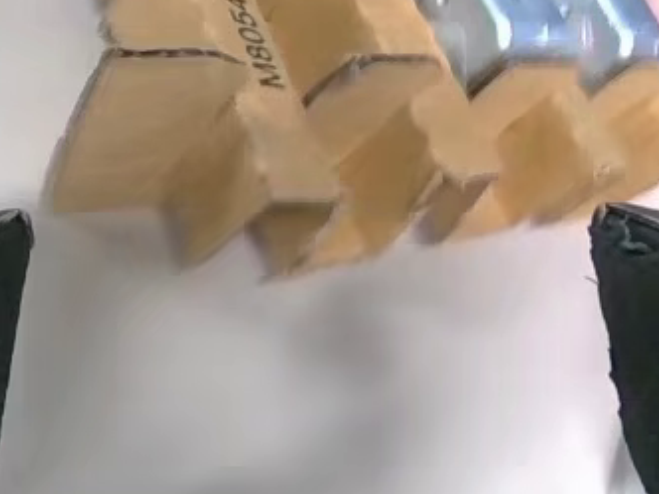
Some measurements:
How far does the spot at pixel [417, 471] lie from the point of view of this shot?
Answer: Roughly 16.5 centimeters from the viewpoint.
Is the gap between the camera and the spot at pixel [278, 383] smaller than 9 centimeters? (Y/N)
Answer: N
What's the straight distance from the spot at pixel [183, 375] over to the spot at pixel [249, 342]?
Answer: It's about 1.7 centimeters.
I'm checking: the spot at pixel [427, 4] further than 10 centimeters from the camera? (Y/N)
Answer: Y
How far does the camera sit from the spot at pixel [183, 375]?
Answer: I'd estimate 14.8 centimeters.
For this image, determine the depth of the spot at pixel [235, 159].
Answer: The spot at pixel [235, 159] sits about 13.7 centimeters away.
